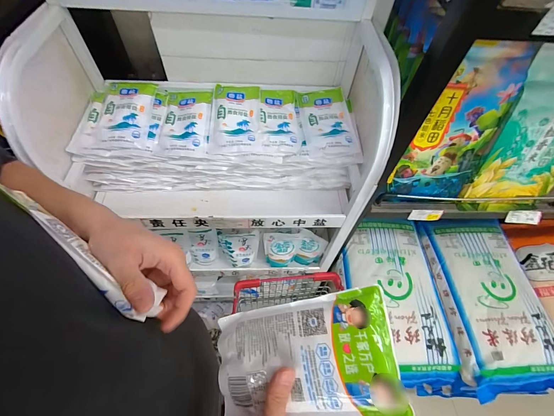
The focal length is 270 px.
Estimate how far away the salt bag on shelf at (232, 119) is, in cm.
60.7
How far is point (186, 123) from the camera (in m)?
0.59
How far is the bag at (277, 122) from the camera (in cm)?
61.3
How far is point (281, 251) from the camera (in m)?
0.81
